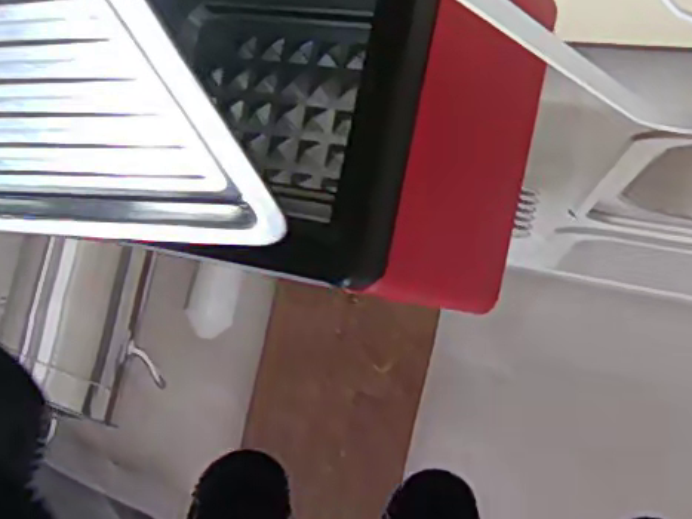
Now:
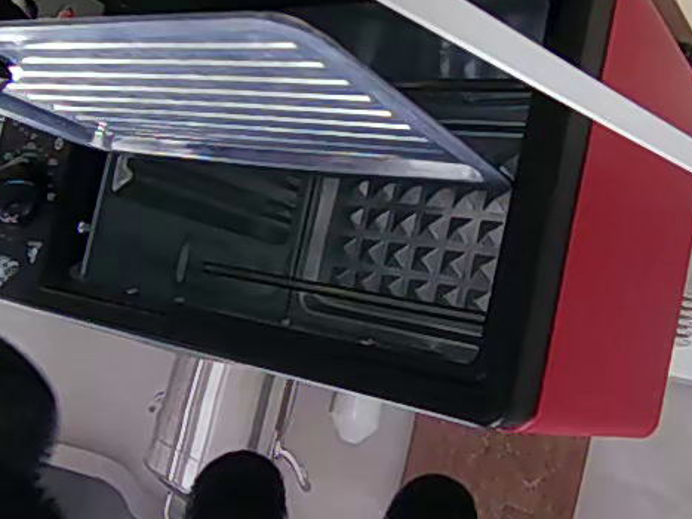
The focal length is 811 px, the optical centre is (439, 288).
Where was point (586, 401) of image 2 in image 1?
[431, 273]
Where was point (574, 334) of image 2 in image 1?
[420, 202]
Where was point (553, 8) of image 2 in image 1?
out of view
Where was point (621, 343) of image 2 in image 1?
[464, 217]
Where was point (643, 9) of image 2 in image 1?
out of view
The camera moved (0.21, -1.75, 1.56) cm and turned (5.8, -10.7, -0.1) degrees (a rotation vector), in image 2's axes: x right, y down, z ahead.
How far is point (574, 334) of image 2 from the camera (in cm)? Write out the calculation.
In image 1: (420, 202)
Lens distortion: small
With the camera's turn undone = (420, 202) rotated by (-5.8, 10.7, 0.1) degrees = (573, 284)
Shift in y = 284 − 334 = -50 px
Pixels from centre = 284 − 288 = -4 px
Depth = (focal length × move down − pixels from centre × move ahead) ÷ shift = (811 × (-1.75) − (-4) × 1.56) ÷ (-50) = (-1419.25 − (-6.24)) ÷ (-50) = -1413.01 ÷ (-50) = 28.3 cm
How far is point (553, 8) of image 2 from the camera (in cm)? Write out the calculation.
In image 1: out of view, so can't triangulate
Estimated depth ≈ 27.9 cm
